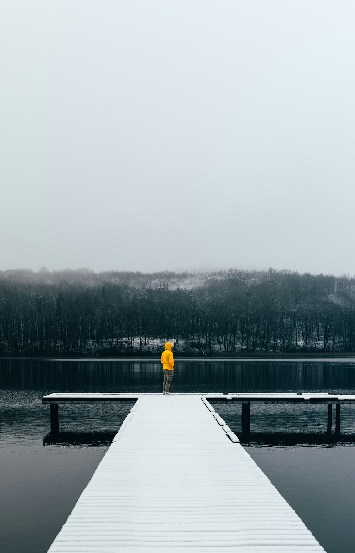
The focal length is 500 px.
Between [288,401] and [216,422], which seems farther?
[288,401]

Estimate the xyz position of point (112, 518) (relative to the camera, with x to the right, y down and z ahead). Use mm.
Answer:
(-924, 3459, 7172)

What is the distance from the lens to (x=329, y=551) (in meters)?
9.45

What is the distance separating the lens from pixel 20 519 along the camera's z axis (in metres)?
10.9

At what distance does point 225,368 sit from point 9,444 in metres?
48.6

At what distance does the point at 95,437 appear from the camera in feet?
65.3

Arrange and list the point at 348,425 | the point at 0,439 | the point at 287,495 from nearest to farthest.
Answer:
the point at 287,495 → the point at 0,439 → the point at 348,425

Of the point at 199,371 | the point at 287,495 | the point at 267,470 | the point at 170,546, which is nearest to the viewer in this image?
the point at 170,546

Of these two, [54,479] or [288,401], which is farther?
[288,401]

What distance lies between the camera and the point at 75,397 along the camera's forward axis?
2127cm

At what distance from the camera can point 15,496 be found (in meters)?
12.4

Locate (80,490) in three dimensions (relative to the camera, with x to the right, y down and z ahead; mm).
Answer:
(-2488, 5519, 12938)

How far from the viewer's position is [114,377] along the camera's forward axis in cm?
4806

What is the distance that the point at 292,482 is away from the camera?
13570 millimetres

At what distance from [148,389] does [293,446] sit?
61.0ft

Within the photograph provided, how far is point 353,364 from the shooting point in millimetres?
77625

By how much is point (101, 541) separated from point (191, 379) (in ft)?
131

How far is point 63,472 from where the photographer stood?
14.7 m

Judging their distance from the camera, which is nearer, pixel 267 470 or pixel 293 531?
pixel 293 531

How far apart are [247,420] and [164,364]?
14.8 feet

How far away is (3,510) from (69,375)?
135ft

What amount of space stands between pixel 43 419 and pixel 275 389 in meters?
18.4

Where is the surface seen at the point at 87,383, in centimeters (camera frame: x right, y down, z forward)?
(-735, 877, 4109)
